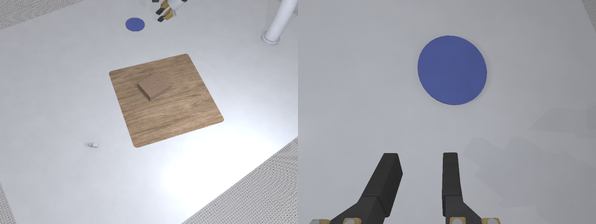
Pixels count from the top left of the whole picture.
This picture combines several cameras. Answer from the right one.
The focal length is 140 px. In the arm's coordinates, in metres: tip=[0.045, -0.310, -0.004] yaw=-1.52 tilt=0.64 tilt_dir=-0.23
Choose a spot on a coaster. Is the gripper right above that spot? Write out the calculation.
Coaster: at (452, 70)
Spot straight below the gripper: (420, 148)
Error right in the picture ~ 0.041 m
Error up in the picture ~ 0.105 m
Picture right, in the arm's axes = (cos(yaw), sin(yaw)) = (cos(-1.52), sin(-1.52)) = (0.051, -0.999)
Picture up, in the arm's axes = (-sin(yaw), cos(yaw)) = (0.999, 0.051)
Move = error right * picture right + error up * picture up = 0.041 * (0.051, -0.999) + 0.105 * (0.999, 0.051) = (0.107, -0.036) m
Goal = tip + move = (0.045, -0.310) + (0.107, -0.036) = (0.152, -0.346) m
Length of the move = sqrt(0.107**2 + (-0.036)**2) = 0.113 m
Lined up (within 0.02 m)? 0.113 >= 0.02, so no
